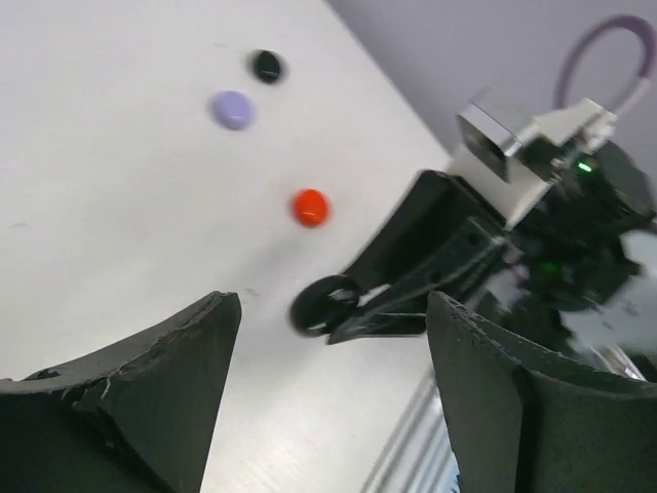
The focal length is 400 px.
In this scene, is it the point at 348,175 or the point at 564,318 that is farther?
the point at 348,175

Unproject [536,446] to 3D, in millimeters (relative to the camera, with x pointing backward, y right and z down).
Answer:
(-68, 35, 33)

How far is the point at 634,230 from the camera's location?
0.861ft

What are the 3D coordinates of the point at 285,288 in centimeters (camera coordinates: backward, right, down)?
(-45.7, -4.9, 4.2)

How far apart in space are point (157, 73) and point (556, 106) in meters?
0.593

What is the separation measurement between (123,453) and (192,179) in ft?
1.327

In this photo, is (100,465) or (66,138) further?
(66,138)

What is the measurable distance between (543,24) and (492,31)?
74 mm

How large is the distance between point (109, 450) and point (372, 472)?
1.401ft

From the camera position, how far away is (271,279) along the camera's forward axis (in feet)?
1.479

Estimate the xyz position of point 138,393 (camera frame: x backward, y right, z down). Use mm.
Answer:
(-77, -37, 28)

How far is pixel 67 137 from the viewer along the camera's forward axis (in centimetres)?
38.8

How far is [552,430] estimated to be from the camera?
0.206 ft

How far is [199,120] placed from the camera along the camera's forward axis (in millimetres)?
475

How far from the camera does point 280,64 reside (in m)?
0.556

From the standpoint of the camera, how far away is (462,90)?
70.7 cm

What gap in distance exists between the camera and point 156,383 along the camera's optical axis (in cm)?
8.5

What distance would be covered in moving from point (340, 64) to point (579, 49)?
1.173ft

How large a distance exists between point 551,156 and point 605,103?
525 millimetres

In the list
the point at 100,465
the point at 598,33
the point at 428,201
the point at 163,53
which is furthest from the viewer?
the point at 598,33

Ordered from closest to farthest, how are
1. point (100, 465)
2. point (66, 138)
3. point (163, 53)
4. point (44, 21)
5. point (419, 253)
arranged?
1. point (100, 465)
2. point (419, 253)
3. point (66, 138)
4. point (44, 21)
5. point (163, 53)

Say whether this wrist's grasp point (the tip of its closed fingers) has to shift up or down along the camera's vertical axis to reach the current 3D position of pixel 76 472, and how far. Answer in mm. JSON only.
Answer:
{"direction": "down", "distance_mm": 17}

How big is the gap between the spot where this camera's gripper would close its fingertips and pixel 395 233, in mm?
132

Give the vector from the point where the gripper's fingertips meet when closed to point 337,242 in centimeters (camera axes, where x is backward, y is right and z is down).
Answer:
(-37.0, 1.1, -2.8)

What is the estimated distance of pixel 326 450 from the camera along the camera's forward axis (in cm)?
41.4

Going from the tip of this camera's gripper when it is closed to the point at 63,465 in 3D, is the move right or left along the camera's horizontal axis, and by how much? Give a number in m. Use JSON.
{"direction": "left", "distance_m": 0.040}

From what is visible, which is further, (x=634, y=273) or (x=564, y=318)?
(x=564, y=318)
